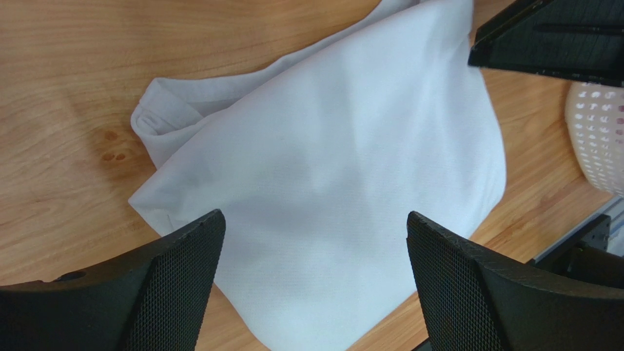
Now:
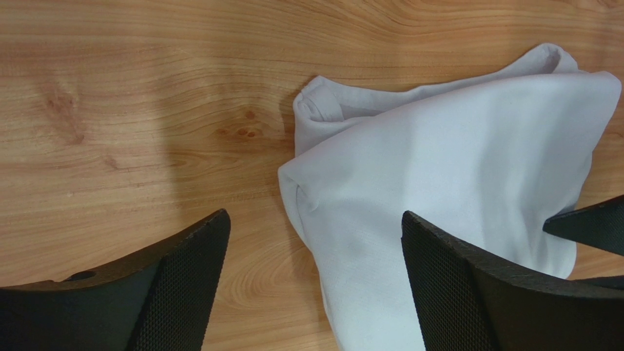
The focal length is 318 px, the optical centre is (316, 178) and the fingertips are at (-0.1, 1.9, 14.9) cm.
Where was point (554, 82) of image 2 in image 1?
[425, 14]
